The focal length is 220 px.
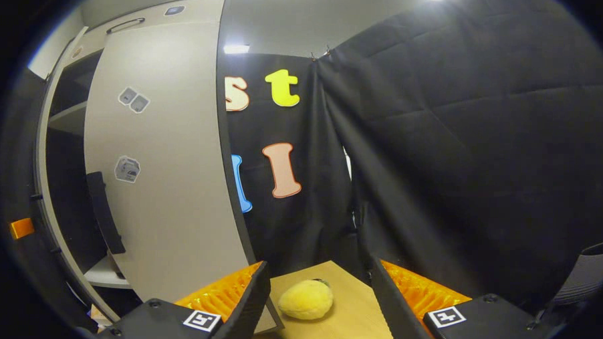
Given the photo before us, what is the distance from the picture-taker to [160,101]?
0.272 meters

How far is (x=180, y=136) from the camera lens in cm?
29.6

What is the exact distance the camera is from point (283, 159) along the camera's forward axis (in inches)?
44.59

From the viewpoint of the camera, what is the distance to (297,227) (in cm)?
114.7

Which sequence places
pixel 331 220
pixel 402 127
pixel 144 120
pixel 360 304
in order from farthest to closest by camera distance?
pixel 331 220 → pixel 402 127 → pixel 360 304 → pixel 144 120

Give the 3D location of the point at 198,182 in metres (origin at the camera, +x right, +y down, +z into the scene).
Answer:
(-0.165, 0.023, 0.312)

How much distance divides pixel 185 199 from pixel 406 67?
91.9 cm

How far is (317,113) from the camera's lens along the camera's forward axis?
4.061 ft

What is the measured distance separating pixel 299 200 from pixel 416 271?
746mm

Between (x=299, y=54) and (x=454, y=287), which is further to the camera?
(x=299, y=54)

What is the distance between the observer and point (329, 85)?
3.911 ft

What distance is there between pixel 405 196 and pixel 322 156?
54.6cm

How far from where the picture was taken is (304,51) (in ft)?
4.422

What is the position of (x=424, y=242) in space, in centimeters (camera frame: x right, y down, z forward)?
(52.4, 35.7, 76.1)

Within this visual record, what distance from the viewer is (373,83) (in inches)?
35.27

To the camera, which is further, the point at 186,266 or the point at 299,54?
the point at 299,54

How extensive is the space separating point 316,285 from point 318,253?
1.965ft

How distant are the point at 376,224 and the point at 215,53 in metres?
1.075

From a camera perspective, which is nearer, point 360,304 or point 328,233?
point 360,304

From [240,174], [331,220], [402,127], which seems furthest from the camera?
[331,220]

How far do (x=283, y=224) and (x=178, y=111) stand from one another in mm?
929

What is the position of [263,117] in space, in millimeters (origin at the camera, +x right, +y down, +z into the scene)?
(-203, -313, 1092)

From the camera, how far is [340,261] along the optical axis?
1.127 m
